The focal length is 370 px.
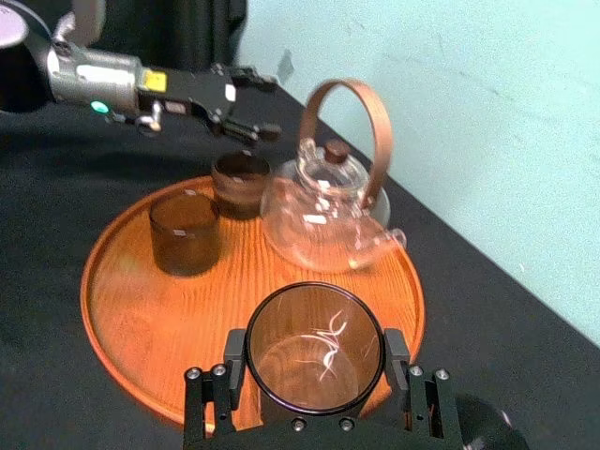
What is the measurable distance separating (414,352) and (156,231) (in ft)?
0.842

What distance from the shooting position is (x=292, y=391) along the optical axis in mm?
188

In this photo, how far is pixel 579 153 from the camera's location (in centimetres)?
36.9

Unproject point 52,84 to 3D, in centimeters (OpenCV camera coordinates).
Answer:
(-23.8, -13.9, 34.8)

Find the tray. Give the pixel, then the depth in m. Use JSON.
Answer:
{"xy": [132, 310], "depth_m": 0.327}

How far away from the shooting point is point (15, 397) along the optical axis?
261 mm

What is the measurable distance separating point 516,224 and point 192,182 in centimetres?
40.3

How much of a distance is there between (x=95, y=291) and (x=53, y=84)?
201 millimetres

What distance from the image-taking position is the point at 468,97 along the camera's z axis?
1.511ft

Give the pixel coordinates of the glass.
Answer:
(314, 342)

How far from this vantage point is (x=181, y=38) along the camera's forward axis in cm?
93.4

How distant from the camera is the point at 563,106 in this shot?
0.371 metres

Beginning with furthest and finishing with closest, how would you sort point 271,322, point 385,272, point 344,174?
point 385,272, point 344,174, point 271,322

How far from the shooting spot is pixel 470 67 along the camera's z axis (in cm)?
45.0

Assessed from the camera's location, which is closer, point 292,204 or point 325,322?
point 325,322

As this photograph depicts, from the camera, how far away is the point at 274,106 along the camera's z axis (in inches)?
30.07

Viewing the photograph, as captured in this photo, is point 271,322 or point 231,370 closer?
point 231,370

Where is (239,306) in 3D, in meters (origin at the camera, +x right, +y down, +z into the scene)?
(-0.060, 0.072, 0.351)

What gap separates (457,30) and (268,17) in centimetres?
54.0
